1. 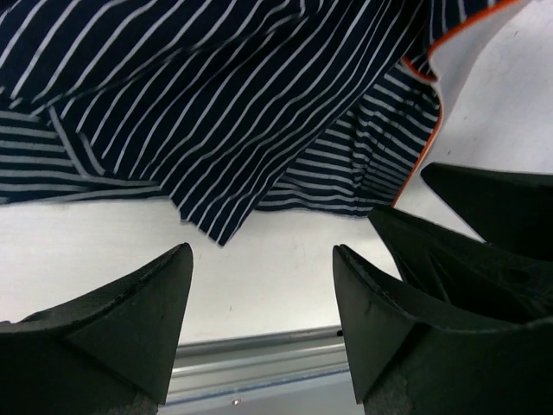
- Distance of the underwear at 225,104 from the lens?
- It's about 141 mm away.
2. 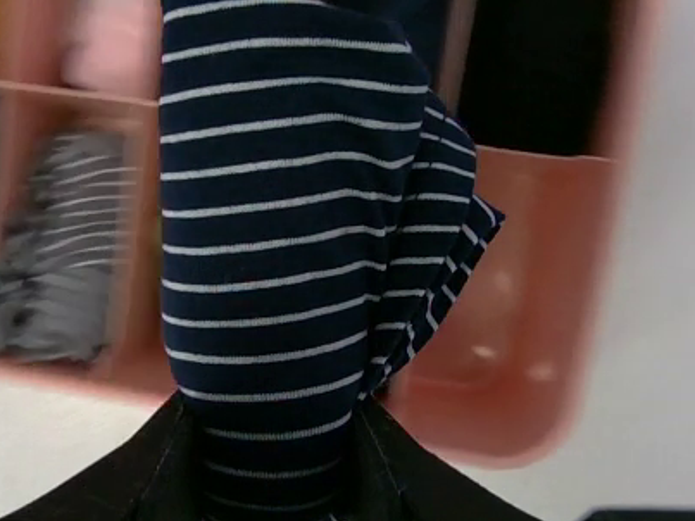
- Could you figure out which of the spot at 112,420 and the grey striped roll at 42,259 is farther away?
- The spot at 112,420 is further away.
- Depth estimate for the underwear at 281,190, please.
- Its depth is about 116 mm.
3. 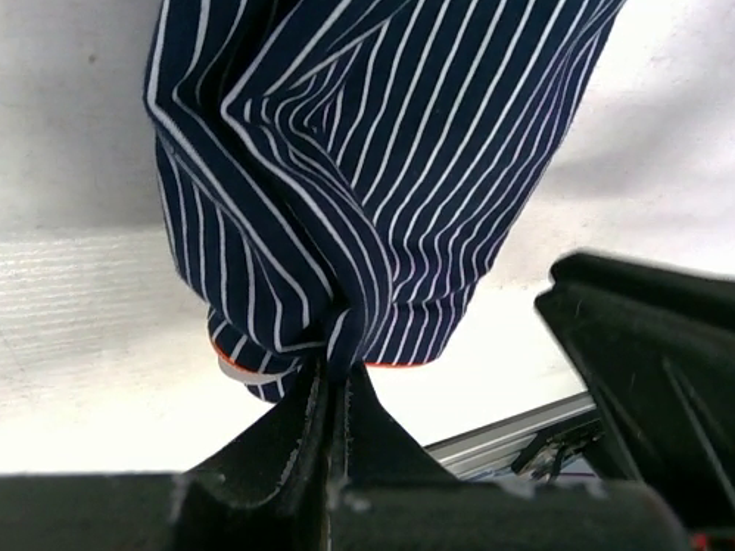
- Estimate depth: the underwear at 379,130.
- Approximately 160 mm.
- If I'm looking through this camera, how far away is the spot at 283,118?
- Its depth is about 133 mm.
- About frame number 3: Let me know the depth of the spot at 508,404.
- About 391 mm.
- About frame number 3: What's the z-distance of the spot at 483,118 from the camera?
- I'd estimate 171 mm.
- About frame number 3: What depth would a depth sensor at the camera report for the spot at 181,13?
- I'd say 111 mm.
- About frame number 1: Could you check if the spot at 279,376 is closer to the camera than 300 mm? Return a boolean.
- False
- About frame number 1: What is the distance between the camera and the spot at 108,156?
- It's roughly 144 mm from the lens.
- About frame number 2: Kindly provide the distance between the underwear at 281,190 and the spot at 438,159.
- 34 mm
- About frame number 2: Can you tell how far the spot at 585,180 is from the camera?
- About 257 mm from the camera.
